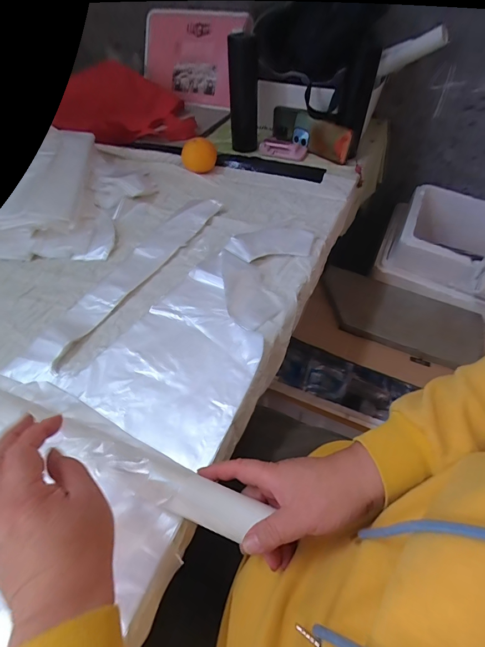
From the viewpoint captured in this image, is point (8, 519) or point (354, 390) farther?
point (354, 390)

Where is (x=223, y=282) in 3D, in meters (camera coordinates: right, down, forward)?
(-0.028, -0.062, 0.529)

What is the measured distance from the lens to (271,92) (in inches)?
30.59

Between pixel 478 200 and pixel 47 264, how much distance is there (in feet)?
3.386

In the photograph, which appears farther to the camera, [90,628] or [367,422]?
[367,422]

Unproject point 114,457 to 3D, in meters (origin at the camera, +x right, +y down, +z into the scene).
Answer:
(-0.128, 0.134, 0.348)

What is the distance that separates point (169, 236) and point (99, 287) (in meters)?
0.155

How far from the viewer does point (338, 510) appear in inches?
11.24

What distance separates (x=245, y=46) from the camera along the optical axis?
26.08 inches

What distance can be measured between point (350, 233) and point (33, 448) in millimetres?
1235

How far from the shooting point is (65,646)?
0.197m

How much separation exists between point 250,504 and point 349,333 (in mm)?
555

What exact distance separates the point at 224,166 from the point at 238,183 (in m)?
0.066

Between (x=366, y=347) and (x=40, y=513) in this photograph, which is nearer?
(x=40, y=513)

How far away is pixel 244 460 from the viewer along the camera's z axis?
343 mm

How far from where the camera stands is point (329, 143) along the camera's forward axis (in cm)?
77.8

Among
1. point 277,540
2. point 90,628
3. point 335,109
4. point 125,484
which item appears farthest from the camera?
point 335,109

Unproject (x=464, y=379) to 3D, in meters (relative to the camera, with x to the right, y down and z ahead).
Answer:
(0.209, 0.053, 0.327)

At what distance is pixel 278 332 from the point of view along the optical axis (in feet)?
1.615

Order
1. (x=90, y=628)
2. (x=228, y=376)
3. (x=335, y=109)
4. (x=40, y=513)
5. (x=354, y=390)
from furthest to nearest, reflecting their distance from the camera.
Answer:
(x=354, y=390) → (x=335, y=109) → (x=228, y=376) → (x=40, y=513) → (x=90, y=628)

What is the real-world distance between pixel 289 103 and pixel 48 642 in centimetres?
91.2

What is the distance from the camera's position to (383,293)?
2.981ft

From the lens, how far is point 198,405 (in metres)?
0.420
